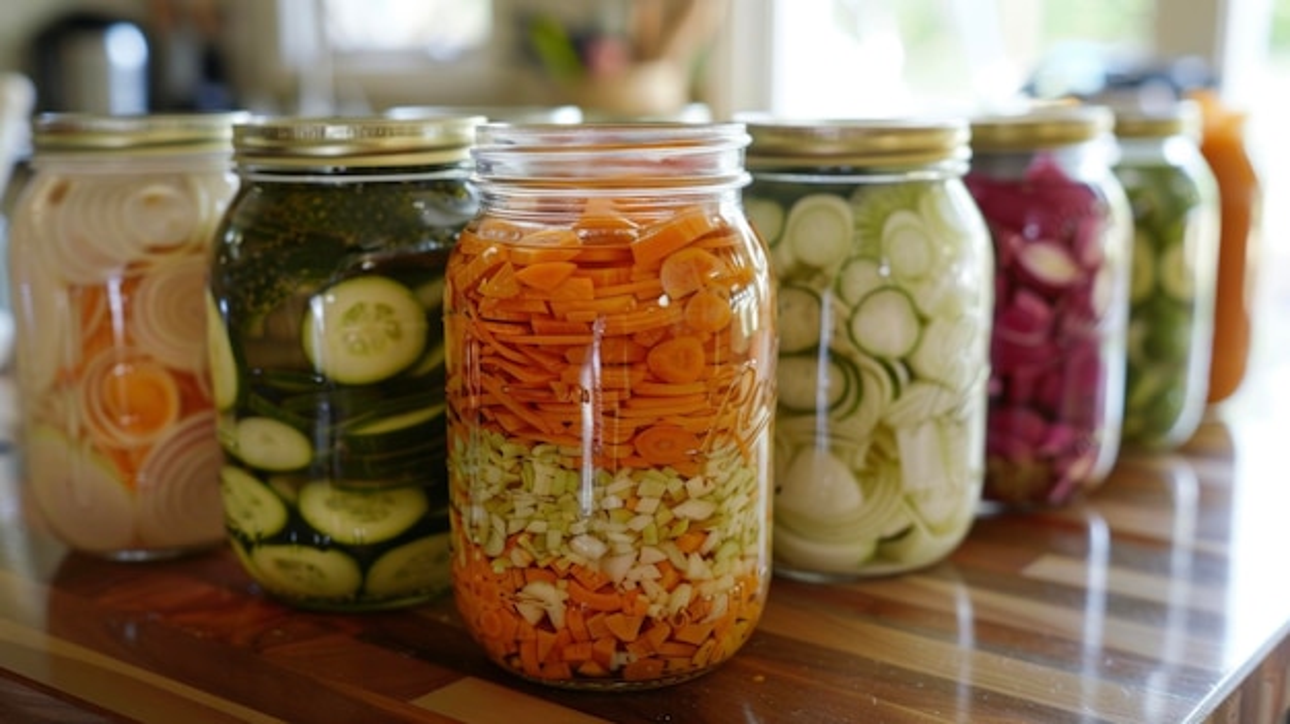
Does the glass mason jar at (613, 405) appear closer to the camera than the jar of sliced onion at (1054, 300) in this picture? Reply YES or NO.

YES.

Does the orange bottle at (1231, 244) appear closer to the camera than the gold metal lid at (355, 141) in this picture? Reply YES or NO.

NO.

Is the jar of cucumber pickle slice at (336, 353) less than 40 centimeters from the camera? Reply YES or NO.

NO.

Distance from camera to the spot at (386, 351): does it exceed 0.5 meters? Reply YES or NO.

YES.

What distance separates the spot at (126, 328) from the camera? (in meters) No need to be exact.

0.79

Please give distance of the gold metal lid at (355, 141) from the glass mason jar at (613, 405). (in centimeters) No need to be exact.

14

